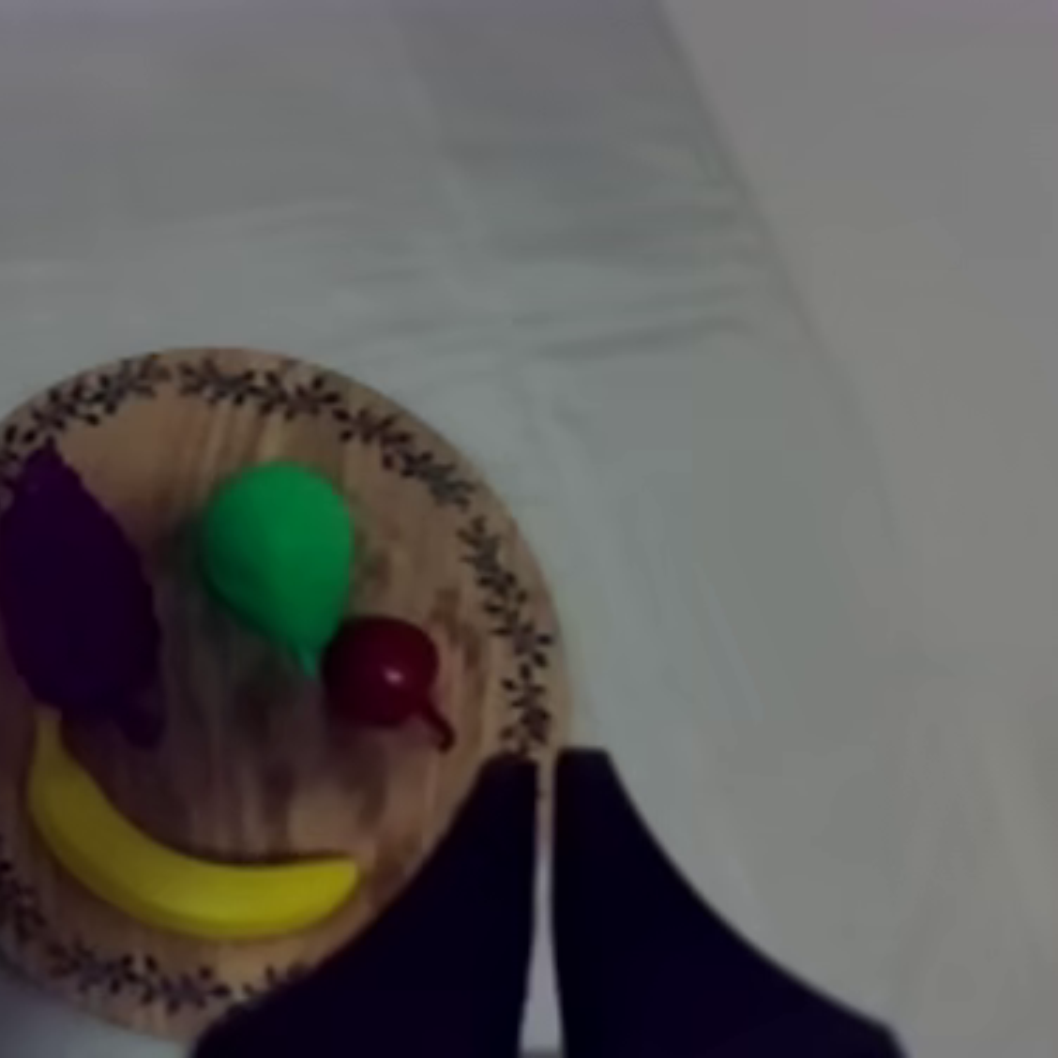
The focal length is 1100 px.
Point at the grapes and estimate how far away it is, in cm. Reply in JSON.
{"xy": [77, 595], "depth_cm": 38.4}
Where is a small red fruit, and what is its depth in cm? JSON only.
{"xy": [381, 671], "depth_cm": 44.4}
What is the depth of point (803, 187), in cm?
66.4
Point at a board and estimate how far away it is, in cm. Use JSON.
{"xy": [218, 747], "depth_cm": 43.6}
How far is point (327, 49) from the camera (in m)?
0.561
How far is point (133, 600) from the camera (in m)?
0.394
